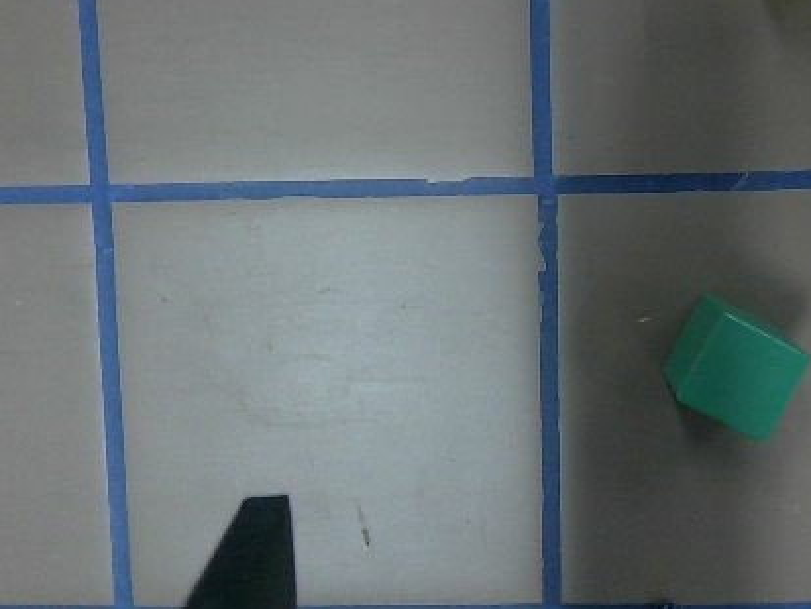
Tell me which way, left or right, the TCP should go for the green block at (733,368).
right

Would the gripper still be short of the green block at (733,368) after advancing 0.37 m in the direction it points? Write 1 for yes and 0 for no.
0

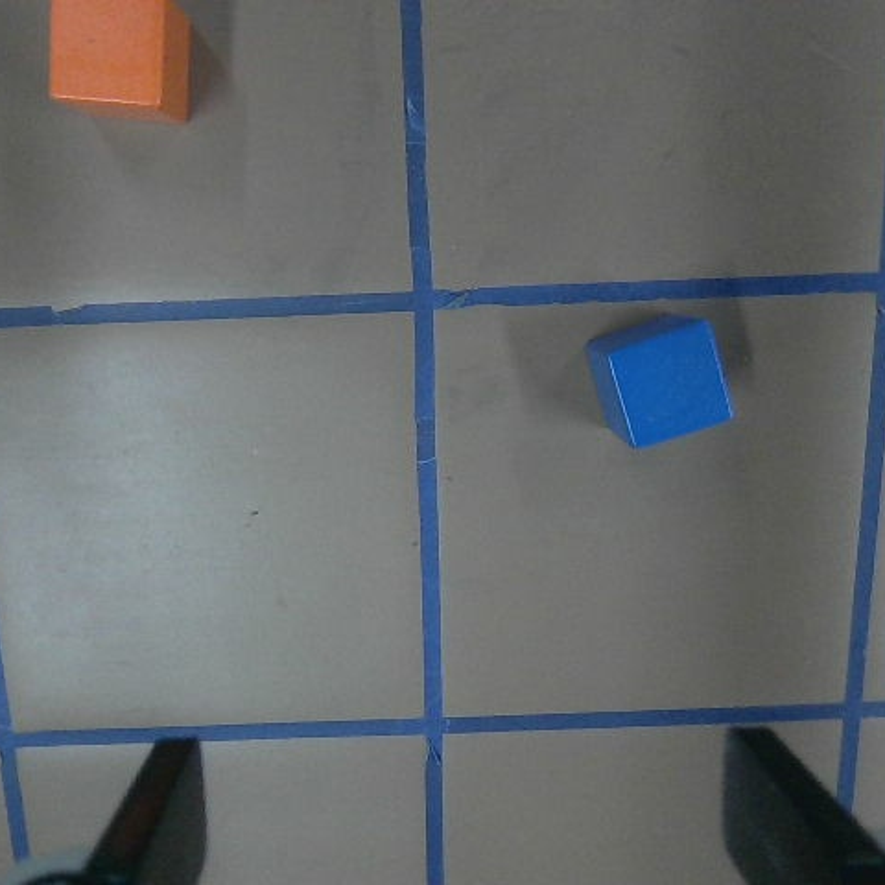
Tell me which way, left or right, the TCP should go for the blue block at (655,369).
right

Would the gripper still be short of the blue block at (655,369) after advancing 0.1 m in the direction it points? Write 1 for yes and 0 for no.
1

